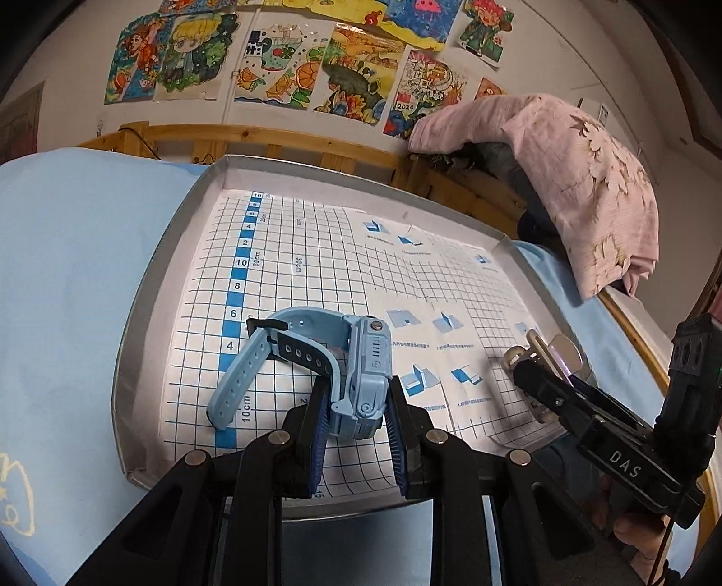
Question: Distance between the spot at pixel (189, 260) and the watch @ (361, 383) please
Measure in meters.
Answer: Somewhere around 0.131 m.

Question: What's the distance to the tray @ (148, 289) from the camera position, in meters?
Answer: 0.107 m or so.

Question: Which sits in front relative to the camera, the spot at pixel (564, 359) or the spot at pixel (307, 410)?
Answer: the spot at pixel (307, 410)

